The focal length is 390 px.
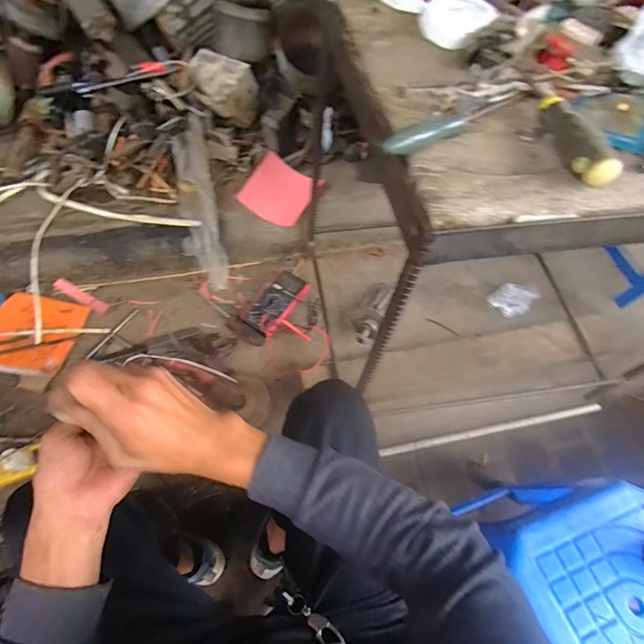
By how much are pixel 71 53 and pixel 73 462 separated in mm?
1189

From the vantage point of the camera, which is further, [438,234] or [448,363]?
[448,363]

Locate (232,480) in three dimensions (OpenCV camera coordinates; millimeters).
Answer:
(-78, 137, 320)

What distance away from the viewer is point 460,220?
33.5 cm

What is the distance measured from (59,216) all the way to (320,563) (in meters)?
0.943

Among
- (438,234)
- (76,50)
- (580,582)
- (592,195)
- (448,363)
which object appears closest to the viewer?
(438,234)

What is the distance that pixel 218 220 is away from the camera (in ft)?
3.206

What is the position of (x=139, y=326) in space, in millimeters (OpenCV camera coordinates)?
(-473, 16, 989)

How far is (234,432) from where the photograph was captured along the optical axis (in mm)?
338

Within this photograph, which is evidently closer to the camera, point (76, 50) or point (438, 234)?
point (438, 234)

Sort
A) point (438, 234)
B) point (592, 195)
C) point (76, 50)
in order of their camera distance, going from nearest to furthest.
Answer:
point (438, 234) → point (592, 195) → point (76, 50)

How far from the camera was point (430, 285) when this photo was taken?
3.642ft

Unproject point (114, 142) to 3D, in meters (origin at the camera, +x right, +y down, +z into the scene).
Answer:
(-0.516, -0.440, 0.982)

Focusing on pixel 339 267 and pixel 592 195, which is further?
pixel 339 267

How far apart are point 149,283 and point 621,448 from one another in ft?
4.733

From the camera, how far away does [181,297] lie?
1.043 meters

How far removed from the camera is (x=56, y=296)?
1.027 meters

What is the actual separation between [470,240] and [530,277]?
904 millimetres

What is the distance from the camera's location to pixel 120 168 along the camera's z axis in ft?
3.126

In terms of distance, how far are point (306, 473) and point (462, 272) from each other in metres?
0.955

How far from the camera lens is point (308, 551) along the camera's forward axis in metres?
0.514

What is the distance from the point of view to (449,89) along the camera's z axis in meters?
0.448

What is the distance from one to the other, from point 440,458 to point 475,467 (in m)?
0.094
